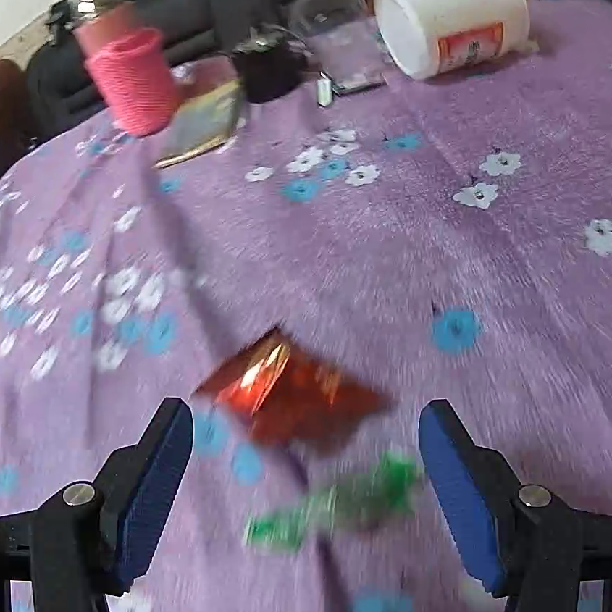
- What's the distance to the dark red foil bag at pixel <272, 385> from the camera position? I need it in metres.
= 0.173
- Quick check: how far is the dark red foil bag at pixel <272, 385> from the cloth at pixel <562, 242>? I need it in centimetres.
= 15.6
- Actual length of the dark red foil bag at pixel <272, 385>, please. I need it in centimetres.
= 6.3
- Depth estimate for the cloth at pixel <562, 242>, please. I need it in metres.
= 0.195
